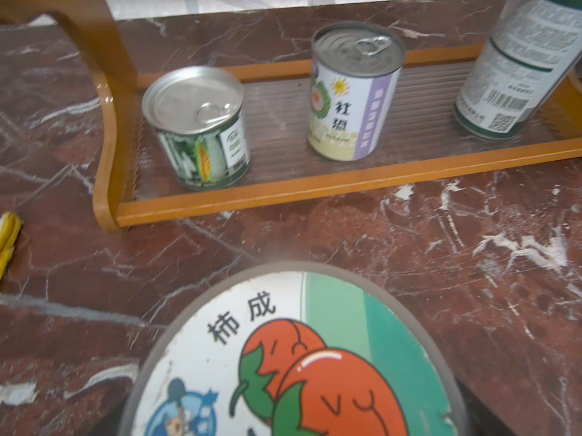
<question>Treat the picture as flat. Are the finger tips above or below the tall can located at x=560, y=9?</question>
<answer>In the picture, the finger tips are below the tall can located at x=560, y=9.</answer>
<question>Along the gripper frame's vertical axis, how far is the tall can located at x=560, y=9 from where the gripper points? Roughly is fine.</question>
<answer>Shift 12 centimeters up.</answer>
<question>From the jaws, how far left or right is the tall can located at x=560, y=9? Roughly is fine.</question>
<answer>It comes to 19 centimeters to the right.</answer>
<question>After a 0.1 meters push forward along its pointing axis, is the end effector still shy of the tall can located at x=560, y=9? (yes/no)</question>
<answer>yes</answer>
